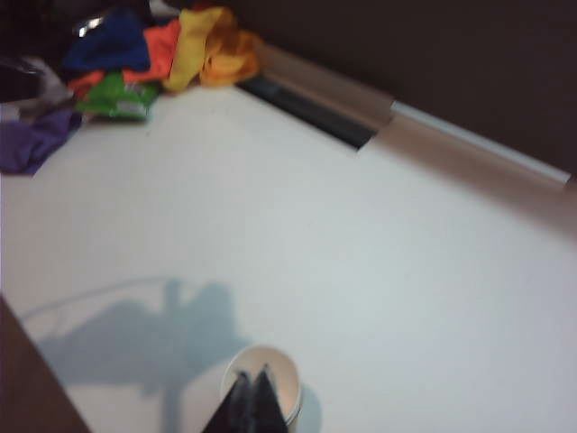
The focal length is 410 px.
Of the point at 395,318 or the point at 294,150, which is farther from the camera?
the point at 294,150

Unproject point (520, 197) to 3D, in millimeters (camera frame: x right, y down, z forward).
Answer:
(353, -28, 642)

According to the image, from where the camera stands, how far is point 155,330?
542 millimetres

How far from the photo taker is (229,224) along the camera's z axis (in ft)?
2.143

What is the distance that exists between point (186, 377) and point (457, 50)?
0.595 m

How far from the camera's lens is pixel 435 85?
2.255 ft

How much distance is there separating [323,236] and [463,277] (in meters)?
0.203

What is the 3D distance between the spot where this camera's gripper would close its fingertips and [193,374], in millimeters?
448

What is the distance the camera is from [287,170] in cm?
72.5

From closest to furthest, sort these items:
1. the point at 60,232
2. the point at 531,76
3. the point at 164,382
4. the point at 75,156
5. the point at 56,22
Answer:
the point at 164,382
the point at 531,76
the point at 60,232
the point at 75,156
the point at 56,22

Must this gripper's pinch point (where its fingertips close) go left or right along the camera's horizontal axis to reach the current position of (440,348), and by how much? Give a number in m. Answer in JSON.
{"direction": "right", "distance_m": 0.186}

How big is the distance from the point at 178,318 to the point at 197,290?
4.7 centimetres

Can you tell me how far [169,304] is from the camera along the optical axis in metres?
0.566

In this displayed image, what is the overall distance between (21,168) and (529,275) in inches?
34.09

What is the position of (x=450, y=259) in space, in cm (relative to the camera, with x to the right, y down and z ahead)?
(22.0, 6.2, 57.8)

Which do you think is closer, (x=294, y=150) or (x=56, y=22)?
(x=294, y=150)

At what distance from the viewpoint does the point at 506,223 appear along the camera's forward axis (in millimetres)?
612

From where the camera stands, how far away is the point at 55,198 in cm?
72.2

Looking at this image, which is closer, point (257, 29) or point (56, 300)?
point (56, 300)

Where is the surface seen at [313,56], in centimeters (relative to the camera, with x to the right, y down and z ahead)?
(4.0, -32.8, 84.8)

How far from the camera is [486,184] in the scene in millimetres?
665

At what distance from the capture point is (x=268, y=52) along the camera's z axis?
89.4cm

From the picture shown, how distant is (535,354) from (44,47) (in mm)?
1051

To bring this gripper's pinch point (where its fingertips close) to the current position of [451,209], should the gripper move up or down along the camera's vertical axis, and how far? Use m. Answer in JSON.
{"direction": "up", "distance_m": 0.046}

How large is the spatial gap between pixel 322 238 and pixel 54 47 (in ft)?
2.420

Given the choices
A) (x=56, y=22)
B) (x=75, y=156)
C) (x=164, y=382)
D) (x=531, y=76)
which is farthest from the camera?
(x=56, y=22)

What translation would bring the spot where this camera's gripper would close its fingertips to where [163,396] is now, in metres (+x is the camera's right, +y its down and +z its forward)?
(-0.145, 0.177, 0.391)
